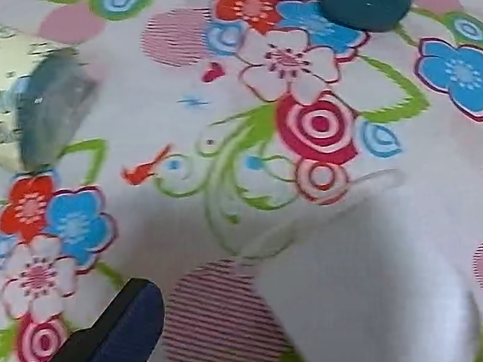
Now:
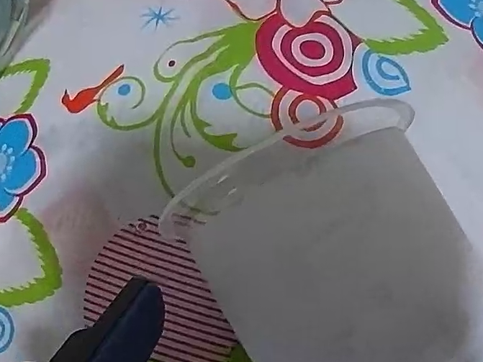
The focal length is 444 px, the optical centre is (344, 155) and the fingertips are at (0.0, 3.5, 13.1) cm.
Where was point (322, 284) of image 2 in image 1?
[349, 301]
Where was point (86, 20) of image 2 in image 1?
[131, 106]
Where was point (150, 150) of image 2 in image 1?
[202, 213]
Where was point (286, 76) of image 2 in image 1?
[302, 148]
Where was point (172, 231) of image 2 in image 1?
[235, 272]
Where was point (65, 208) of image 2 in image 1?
[139, 261]
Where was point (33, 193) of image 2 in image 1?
[109, 250]
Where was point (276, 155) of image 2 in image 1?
[302, 211]
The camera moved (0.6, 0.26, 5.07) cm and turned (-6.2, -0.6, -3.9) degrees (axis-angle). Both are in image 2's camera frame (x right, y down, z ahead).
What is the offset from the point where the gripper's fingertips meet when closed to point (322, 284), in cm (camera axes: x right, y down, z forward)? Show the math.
In image 1: (349, 301)
Lens distortion: too large to triangulate
Depth by eye ≈ 12.1 cm
Right of the camera = (x − centre x) × depth ÷ focal length = (322 − 344) × 12.1 ÷ 444 = -0.6 cm
Down from the camera = (y − centre y) × depth ÷ focal length = (284 − 155) × 12.1 ÷ 444 = 3.5 cm
From the fingertips = (right, down, depth) − fingertips = (-0.6, 3.5, 12.1) − (0.0, 3.5, 13.1) = (-0.6, 0.0, -1.0) cm
Between the fingers? yes
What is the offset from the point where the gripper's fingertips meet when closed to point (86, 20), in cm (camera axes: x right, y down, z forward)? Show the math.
In image 1: (131, 106)
Lens distortion: too large to triangulate
Depth by eye ≈ 17.5 cm
Right of the camera ≈ -12.1 cm
Down from the camera ≈ -6.3 cm
From the fingertips = (right, down, depth) − fingertips = (-12.1, -6.3, 17.5) − (0.0, 3.5, 13.1) = (-12.1, -9.8, 4.4) cm
Between the fingers? no
